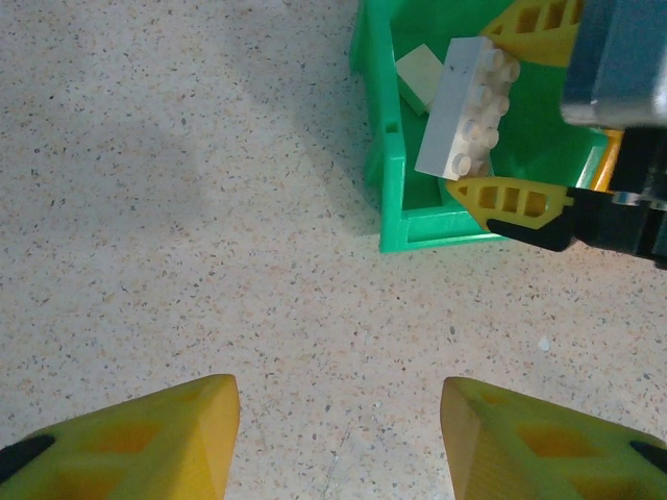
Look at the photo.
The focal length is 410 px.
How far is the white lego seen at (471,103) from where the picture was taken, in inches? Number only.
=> 7.4
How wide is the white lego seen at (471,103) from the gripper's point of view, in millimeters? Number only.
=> 34
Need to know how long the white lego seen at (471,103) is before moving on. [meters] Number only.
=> 0.063
